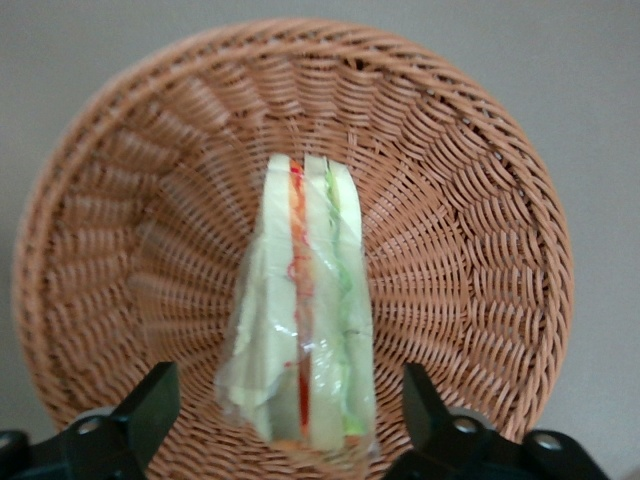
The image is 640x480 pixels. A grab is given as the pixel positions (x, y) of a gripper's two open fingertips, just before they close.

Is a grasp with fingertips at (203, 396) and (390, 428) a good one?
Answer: Yes

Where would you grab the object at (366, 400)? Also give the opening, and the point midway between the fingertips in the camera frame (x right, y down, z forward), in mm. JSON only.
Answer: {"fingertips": [[221, 357], [386, 369]], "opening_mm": 73, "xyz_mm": [-8, 52, 171]}

